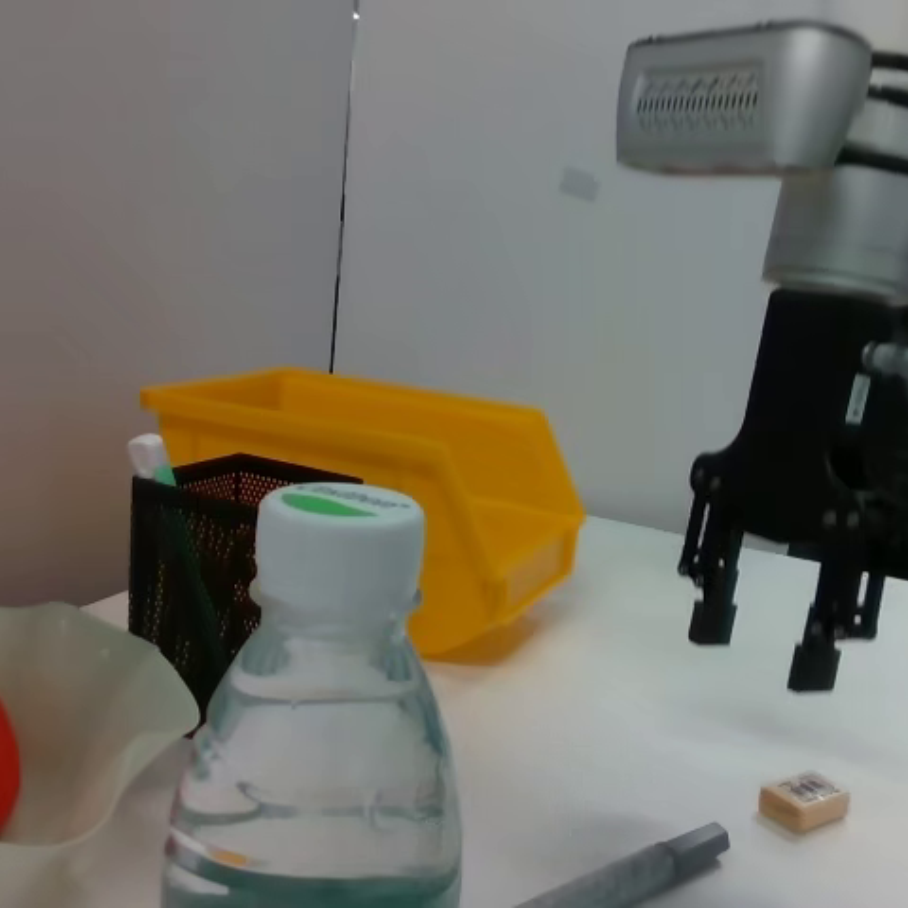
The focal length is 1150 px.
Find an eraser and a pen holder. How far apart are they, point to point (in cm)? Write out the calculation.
Eraser: at (804, 803), depth ≈ 46.7 cm
Pen holder: at (195, 524), depth ≈ 47.1 cm
Gap in the image plane ≈ 27.1 cm
Depth gap = 47.1 - 46.7 = 0.4 cm
Total distance = √(gap in the image plane² + depth gap²) = √(27.1² + 0.4²) = 27.1 cm
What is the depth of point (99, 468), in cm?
70.3
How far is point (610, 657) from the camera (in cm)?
63.1
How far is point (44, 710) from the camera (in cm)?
45.3
